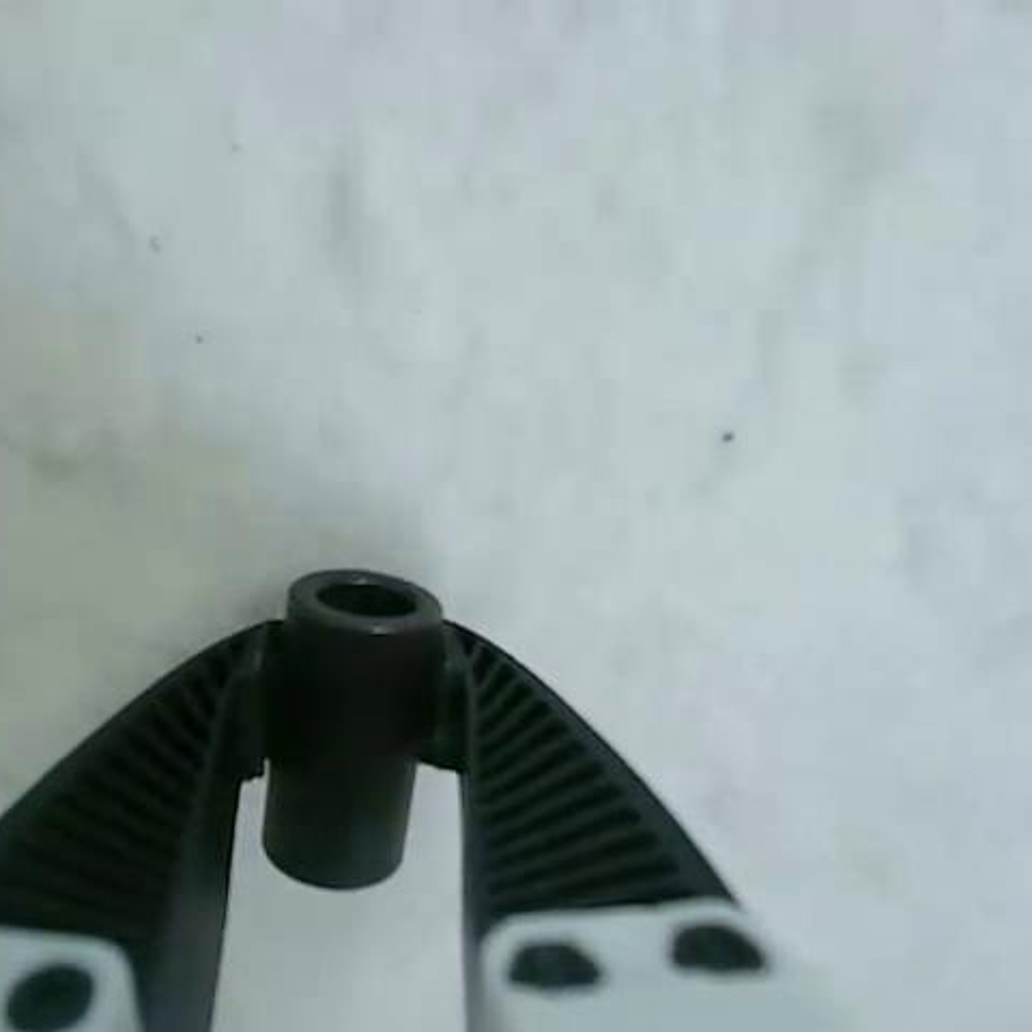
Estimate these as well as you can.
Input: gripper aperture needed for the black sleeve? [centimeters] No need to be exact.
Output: approximately 2 cm
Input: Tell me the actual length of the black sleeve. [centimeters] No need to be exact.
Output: approximately 4 cm
